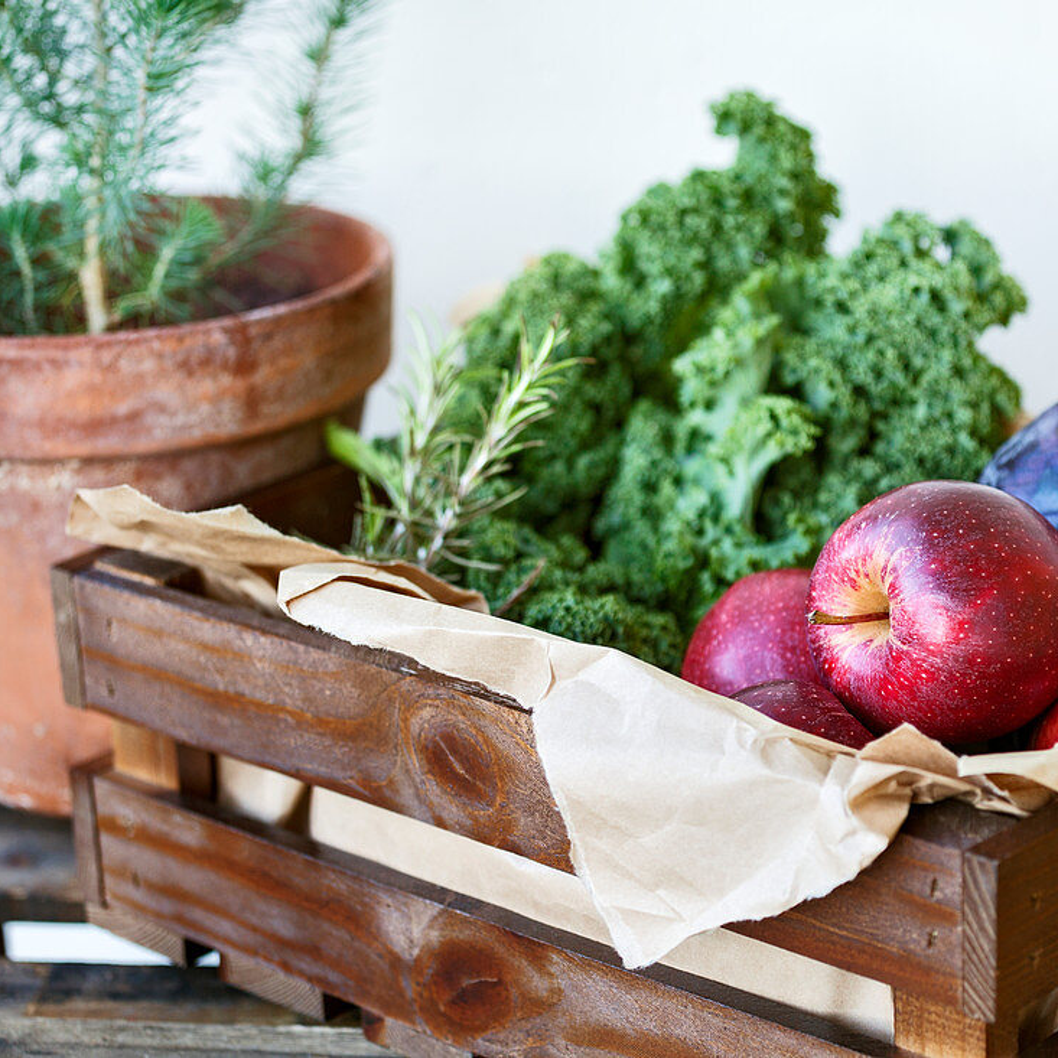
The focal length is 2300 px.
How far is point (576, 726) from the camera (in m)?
0.609
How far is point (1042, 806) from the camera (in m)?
0.583
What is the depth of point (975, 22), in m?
0.956
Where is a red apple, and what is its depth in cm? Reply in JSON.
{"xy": [949, 612], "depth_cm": 62.2}
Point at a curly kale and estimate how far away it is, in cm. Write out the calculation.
Position in the image: (733, 393)
Edges: (487, 593), (967, 225)
Apparent span = √((967 − 487)² + (593 − 225)²) = 605 px
Actual span ≈ 21.4 cm
Depth = focal length × actual span ÷ apparent span = 2300 × 21.4 ÷ 605 = 81.4 cm
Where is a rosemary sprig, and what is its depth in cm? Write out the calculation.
Position in the image: (445, 453)
Edges: (368, 554), (553, 322)
Apparent span = √((553 − 368)² + (554 − 322)²) = 297 px
Actual span ≈ 10.1 cm
Depth = focal length × actual span ÷ apparent span = 2300 × 10.1 ÷ 297 = 78.2 cm
